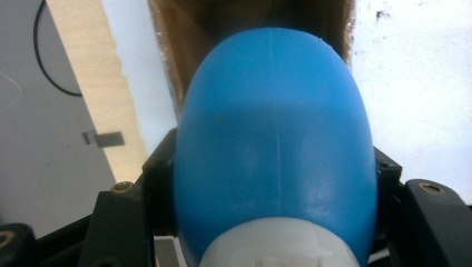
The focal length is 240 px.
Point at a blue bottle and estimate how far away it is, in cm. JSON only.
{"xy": [274, 157], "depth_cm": 6.2}
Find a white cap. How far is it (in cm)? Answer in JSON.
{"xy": [269, 241], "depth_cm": 5.3}
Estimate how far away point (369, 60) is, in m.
0.273
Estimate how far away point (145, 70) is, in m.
0.309
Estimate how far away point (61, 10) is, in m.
0.301
